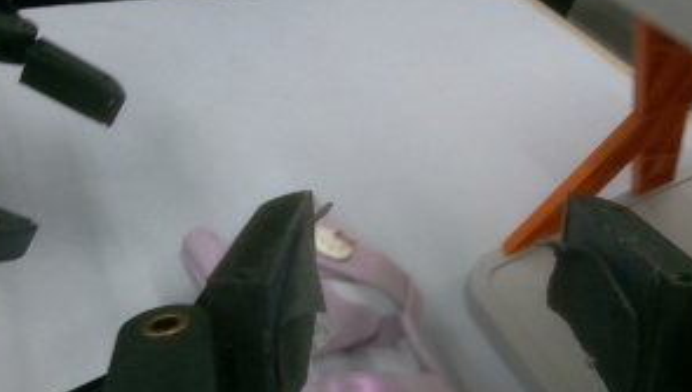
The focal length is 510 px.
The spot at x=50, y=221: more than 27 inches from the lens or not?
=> no
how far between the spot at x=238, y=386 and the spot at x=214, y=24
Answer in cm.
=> ~38.7 centimeters
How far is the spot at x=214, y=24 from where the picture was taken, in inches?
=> It's 16.2 inches away.
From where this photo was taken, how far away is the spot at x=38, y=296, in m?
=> That's 0.246 meters.
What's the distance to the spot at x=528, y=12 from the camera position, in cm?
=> Roughly 47.9 centimeters.
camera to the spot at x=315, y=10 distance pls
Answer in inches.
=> About 17.4 inches from the camera.
